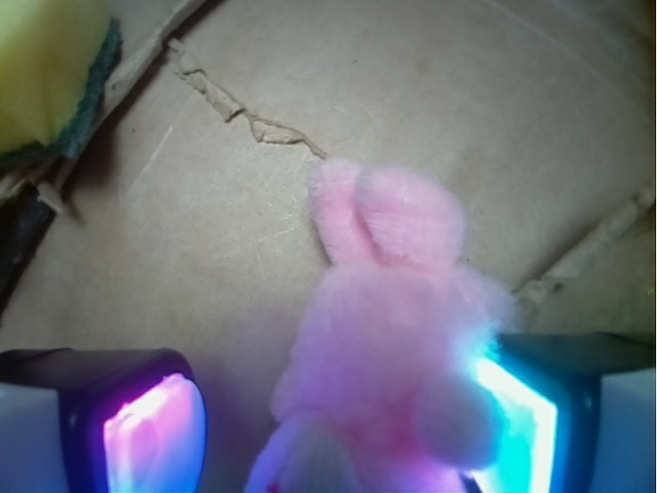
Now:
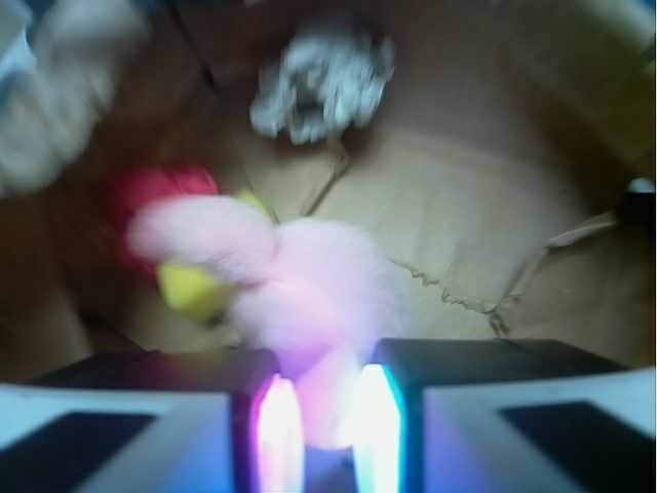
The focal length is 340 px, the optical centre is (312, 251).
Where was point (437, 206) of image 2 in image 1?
[443, 67]
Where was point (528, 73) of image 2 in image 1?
out of view
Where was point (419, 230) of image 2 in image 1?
[394, 105]
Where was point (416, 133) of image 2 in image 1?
out of view
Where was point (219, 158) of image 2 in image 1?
out of view
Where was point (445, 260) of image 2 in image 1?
[431, 176]
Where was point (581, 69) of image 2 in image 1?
out of view
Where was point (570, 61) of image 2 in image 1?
out of view
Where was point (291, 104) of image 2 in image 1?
out of view
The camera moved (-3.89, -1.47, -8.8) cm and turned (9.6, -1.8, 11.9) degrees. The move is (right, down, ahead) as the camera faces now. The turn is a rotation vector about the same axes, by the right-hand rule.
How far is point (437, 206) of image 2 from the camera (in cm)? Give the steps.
In image 1: (443, 67)
Lens distortion: too large to triangulate
Depth by eye ~ 17.7 cm
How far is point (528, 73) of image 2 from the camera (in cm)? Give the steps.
In image 1: out of view, so can't triangulate
Depth by eye ~ 14.4 cm
